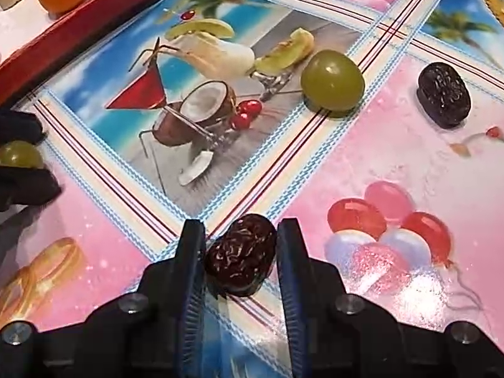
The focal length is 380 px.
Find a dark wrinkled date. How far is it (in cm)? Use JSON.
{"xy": [240, 258], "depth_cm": 11.5}
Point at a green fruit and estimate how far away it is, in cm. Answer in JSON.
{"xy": [330, 78], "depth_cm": 14.5}
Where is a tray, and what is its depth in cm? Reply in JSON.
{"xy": [32, 44], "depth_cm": 18.5}
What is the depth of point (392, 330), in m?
0.07
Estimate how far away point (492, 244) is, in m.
0.11
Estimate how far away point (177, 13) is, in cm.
22.3
